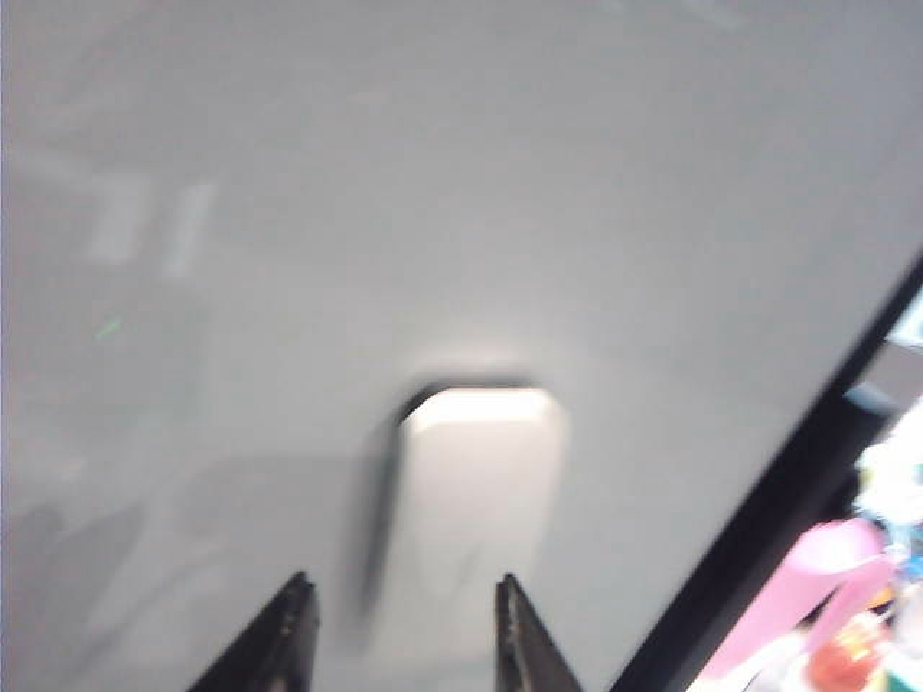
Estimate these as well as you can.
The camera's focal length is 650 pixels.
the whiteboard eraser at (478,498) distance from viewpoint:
268 mm
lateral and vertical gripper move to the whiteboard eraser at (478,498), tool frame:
10 mm to the right; 112 mm down
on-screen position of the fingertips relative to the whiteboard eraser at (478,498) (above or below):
below
